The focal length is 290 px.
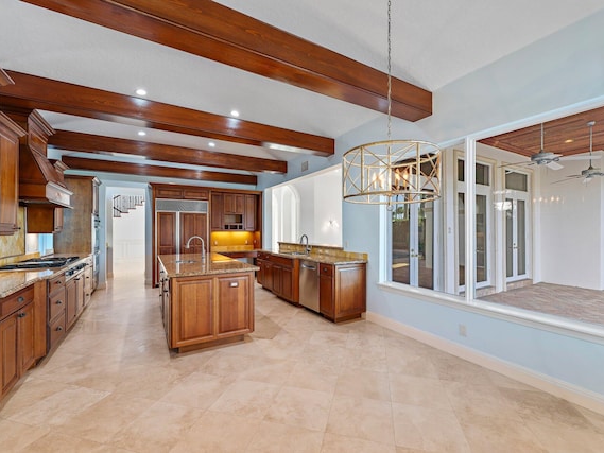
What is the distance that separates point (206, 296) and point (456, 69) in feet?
11.7

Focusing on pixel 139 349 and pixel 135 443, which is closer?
pixel 135 443

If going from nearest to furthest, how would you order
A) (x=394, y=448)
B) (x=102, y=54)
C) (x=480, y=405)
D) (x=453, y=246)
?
(x=394, y=448)
(x=480, y=405)
(x=102, y=54)
(x=453, y=246)

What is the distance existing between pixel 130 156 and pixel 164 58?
3.20 meters

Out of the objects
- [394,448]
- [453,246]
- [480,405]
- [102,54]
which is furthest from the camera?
[453,246]

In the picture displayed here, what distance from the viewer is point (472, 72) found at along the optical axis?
116 inches

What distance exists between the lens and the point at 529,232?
4.86 m

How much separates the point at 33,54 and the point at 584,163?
670cm

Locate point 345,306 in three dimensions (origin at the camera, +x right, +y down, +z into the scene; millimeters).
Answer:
(628, 1149, 4192)

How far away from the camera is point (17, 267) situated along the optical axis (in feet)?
11.0

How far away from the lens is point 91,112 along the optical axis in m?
3.42

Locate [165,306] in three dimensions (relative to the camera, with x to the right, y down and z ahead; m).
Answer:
(-1.78, 1.04, 3.79)

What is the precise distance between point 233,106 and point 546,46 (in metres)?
3.38

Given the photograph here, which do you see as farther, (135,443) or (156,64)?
(156,64)

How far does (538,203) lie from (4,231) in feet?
22.9

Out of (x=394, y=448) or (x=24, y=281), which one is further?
(x=24, y=281)

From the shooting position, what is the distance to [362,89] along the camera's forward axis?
9.27 feet

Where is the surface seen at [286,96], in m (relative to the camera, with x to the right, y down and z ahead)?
(-0.21, -1.71, 3.81)

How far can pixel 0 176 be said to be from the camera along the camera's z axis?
272cm

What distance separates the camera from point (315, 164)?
5675mm

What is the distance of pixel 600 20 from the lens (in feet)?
7.02

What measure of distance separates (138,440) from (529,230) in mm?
5859

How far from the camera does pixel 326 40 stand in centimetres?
261
